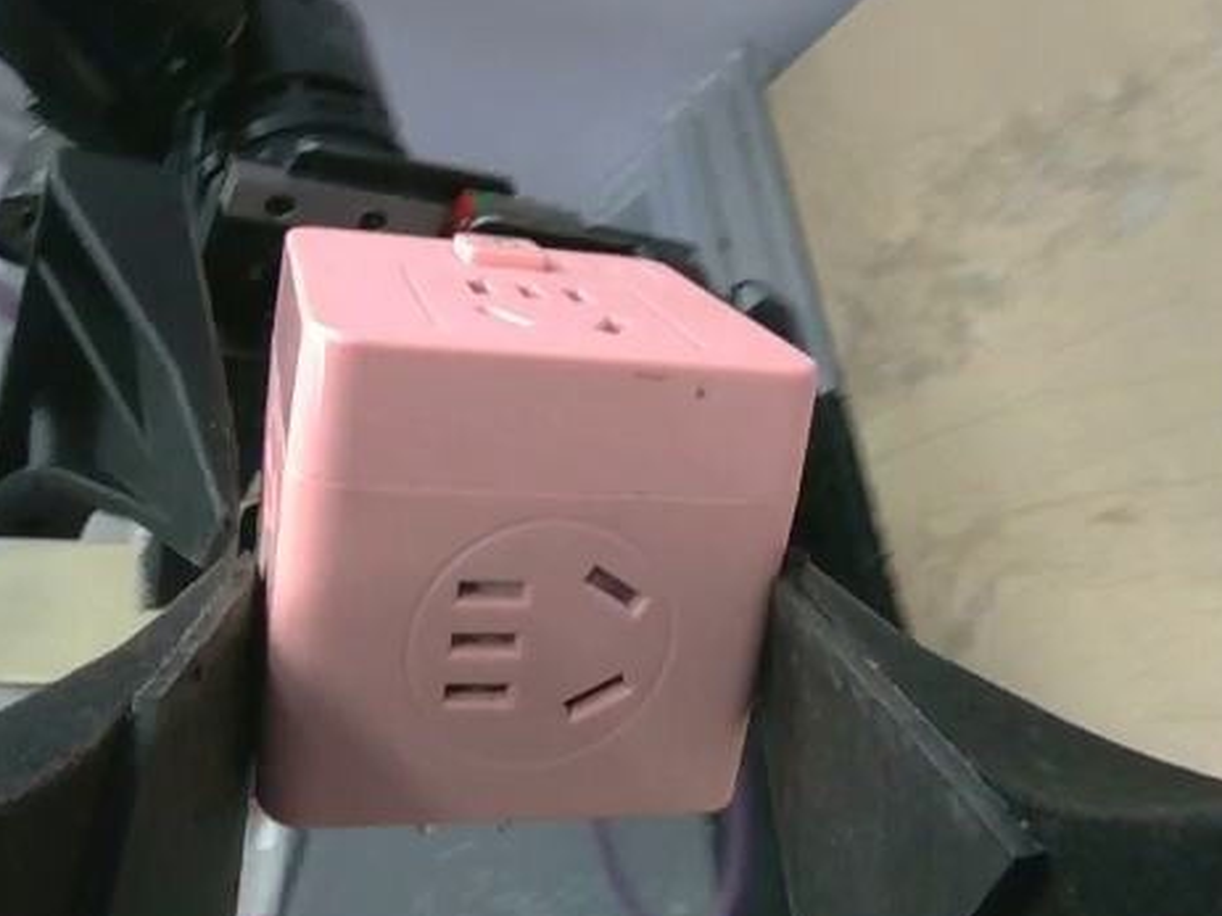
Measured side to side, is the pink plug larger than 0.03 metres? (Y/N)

Y

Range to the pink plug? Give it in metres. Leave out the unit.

0.114

